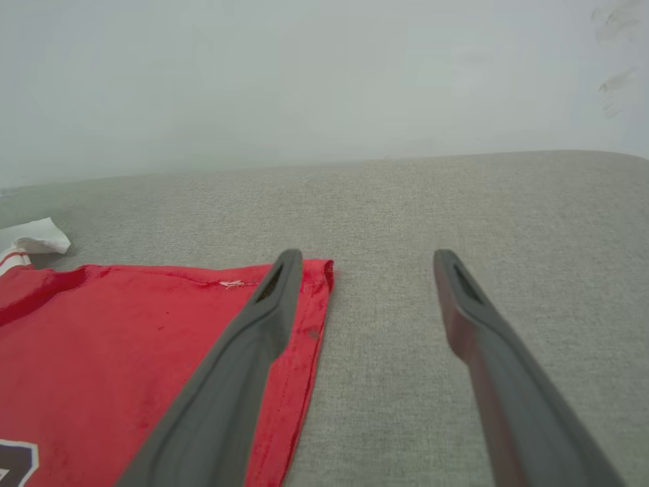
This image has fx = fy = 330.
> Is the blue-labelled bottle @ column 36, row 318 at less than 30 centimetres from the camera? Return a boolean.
blue-labelled bottle not found
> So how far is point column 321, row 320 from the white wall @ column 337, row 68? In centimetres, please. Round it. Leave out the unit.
43
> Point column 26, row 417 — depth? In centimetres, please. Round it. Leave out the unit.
21
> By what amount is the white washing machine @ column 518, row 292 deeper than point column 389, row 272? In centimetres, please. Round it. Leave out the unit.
white washing machine not visible
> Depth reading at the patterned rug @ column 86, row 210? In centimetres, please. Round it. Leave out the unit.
not in view
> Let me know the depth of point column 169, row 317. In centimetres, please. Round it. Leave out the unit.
25
